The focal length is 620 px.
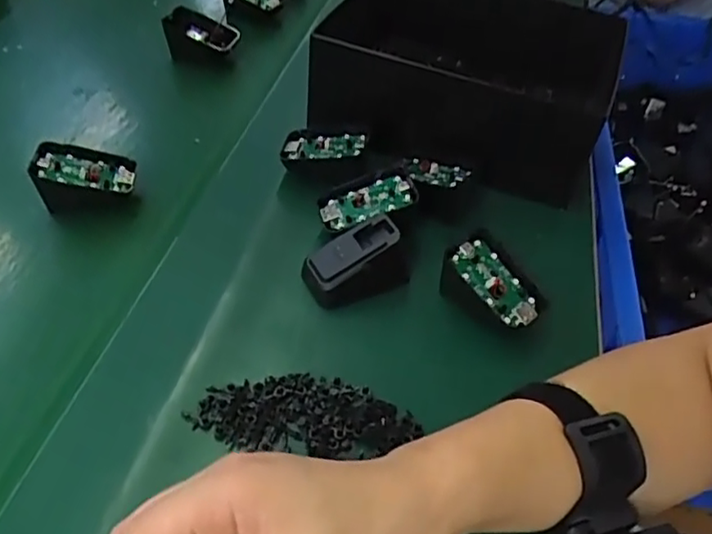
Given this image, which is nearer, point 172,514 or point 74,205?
point 172,514

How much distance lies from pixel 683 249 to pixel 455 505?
489 mm

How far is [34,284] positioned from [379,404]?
0.237 m

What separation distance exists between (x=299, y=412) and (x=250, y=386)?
33 mm

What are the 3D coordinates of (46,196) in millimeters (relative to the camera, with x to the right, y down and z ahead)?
(-219, -50, 442)

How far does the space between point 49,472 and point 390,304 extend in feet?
0.728

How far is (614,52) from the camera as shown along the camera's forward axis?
51.4cm

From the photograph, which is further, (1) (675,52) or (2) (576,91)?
(1) (675,52)

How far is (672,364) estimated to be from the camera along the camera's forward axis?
32.2cm

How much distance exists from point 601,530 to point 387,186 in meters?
0.259

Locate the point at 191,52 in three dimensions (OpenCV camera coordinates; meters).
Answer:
(-0.157, -0.205, 0.596)

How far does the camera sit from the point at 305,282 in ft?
1.371

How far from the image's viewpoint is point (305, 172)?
46.5 cm

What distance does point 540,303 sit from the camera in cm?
39.5

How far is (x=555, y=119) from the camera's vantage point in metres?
0.625

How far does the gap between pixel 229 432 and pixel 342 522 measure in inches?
5.44

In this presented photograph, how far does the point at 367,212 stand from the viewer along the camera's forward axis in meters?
0.436

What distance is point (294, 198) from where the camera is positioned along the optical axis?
17.88 inches

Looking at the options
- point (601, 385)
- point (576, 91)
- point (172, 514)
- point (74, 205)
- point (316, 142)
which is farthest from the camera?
point (576, 91)

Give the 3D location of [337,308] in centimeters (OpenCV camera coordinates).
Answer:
(-1.2, 2.7, 41.0)

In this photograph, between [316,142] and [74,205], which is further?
[316,142]

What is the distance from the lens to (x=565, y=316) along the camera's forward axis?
1.284 feet

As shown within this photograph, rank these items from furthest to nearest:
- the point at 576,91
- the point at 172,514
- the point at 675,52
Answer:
the point at 675,52 > the point at 576,91 > the point at 172,514
